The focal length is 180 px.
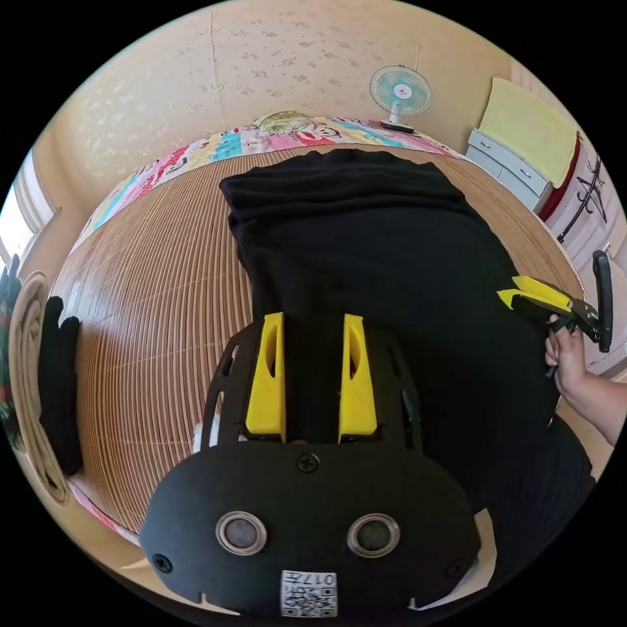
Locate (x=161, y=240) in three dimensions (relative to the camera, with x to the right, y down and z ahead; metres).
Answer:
(-0.273, -0.140, 0.235)

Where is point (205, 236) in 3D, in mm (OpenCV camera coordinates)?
(-168, -125, 231)

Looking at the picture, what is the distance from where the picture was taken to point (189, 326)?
0.168m

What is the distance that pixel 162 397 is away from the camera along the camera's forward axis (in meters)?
0.135

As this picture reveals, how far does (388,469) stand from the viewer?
4.3 centimetres

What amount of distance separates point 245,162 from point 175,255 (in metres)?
0.377

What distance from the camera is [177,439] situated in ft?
0.391

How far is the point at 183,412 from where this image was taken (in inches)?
5.19

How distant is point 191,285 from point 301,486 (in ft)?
0.755

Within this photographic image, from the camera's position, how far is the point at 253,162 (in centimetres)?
37.4

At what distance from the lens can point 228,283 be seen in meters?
0.194

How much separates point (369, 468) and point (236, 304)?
0.181 meters

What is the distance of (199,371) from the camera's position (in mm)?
150

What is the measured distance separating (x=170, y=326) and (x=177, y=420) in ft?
0.332

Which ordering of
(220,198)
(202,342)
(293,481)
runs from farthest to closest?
(220,198)
(202,342)
(293,481)

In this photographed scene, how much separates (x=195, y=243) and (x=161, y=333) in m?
0.143

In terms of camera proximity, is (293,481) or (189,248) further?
(189,248)

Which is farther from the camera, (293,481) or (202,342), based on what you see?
(202,342)

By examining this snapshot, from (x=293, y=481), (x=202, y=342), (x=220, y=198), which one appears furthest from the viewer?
(x=220, y=198)

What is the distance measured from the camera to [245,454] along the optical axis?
4.7 centimetres

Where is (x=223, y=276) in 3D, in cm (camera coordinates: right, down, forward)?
(-11.0, -5.1, 19.8)

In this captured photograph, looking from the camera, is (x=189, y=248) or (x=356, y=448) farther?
(x=189, y=248)

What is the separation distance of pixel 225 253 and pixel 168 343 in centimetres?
13.0
